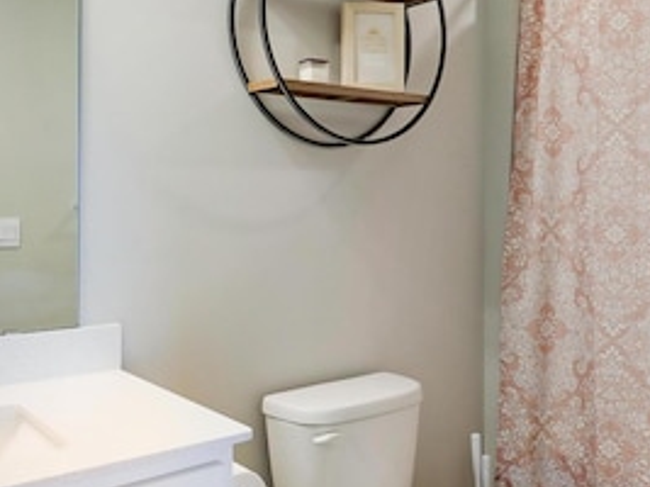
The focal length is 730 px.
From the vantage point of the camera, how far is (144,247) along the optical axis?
1.67 metres

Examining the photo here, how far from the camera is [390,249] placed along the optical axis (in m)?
2.17

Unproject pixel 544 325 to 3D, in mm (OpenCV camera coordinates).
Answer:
(683, 249, 2275)

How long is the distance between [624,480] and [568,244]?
0.68 metres

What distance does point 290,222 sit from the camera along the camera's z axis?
1.94m

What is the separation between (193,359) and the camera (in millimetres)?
1766

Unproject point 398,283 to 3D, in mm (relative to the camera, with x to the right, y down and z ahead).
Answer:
(221, 117, 2196)

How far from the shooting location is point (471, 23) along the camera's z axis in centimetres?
233

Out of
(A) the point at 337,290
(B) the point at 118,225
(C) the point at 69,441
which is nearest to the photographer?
(C) the point at 69,441

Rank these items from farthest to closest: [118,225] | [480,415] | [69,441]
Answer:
1. [480,415]
2. [118,225]
3. [69,441]

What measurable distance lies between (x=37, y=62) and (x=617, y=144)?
1552 mm

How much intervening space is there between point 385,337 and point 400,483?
43 centimetres

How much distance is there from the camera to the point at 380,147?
6.95ft

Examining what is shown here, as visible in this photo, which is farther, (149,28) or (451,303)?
(451,303)

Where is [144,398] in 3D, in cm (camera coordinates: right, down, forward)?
(-34, 29, 141)

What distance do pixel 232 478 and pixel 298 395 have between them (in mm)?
583

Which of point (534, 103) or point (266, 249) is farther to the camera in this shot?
point (534, 103)

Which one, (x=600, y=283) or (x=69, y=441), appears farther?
(x=600, y=283)

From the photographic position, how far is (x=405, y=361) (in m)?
2.23

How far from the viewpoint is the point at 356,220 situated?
2085 millimetres

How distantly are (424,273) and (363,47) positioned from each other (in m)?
0.73

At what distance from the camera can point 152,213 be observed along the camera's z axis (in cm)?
167

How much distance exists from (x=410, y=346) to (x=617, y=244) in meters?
0.68
